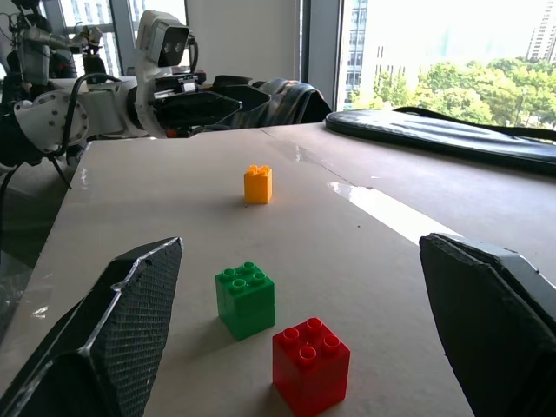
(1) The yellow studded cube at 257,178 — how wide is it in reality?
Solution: 3.3 centimeters
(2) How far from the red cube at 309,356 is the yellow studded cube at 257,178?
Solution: 26.8 centimeters
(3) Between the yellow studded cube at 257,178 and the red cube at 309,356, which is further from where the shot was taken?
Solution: The yellow studded cube
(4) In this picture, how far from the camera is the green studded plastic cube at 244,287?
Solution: 22.1 centimeters
